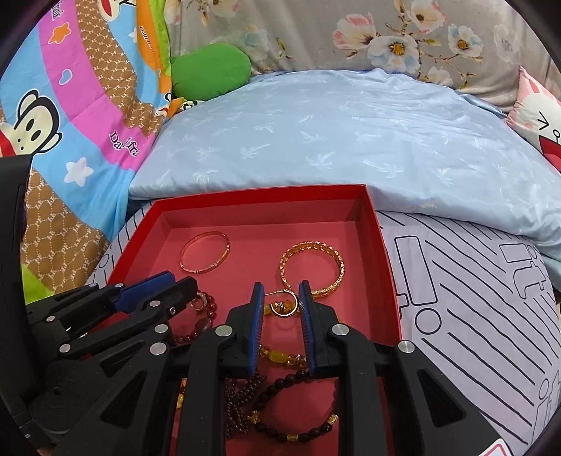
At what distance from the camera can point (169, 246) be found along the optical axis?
241 millimetres

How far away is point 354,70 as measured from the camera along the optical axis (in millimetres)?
672

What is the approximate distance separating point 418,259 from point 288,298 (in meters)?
0.130

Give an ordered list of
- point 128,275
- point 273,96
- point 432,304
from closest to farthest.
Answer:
point 432,304, point 128,275, point 273,96

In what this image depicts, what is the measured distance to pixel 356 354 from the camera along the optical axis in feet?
0.205

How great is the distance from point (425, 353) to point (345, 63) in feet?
3.195

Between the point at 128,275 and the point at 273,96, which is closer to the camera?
the point at 128,275

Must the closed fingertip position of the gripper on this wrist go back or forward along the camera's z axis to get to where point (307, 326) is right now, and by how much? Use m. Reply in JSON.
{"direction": "back", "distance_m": 0.045}

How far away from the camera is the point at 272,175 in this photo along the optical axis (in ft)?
0.802

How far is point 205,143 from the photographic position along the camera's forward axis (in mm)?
341

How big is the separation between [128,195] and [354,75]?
2.643 ft

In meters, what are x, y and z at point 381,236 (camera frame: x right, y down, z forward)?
(0.072, 0.000, 0.145)

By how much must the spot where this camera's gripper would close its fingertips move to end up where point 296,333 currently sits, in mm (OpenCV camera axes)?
(10, 39, 28)

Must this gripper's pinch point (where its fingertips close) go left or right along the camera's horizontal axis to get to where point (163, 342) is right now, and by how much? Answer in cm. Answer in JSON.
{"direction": "left", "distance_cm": 4.6}

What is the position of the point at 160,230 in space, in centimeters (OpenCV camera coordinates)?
(-15.0, -0.6, 23.9)

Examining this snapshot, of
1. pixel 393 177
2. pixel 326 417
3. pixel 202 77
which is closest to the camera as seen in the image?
pixel 326 417

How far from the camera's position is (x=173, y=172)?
0.287 meters

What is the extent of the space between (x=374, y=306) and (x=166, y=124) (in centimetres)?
66.3

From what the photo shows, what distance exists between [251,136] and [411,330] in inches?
13.55

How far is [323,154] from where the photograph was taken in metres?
0.262

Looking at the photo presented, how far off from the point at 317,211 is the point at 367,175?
73mm

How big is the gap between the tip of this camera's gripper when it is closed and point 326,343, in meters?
0.058

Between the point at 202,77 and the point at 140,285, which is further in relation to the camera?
the point at 202,77

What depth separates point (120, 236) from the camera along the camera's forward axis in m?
0.273

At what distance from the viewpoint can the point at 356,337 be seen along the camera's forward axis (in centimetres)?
7.1

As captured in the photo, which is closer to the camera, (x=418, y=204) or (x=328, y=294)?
(x=328, y=294)

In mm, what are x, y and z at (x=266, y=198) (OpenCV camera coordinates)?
(-15, -38, 214)
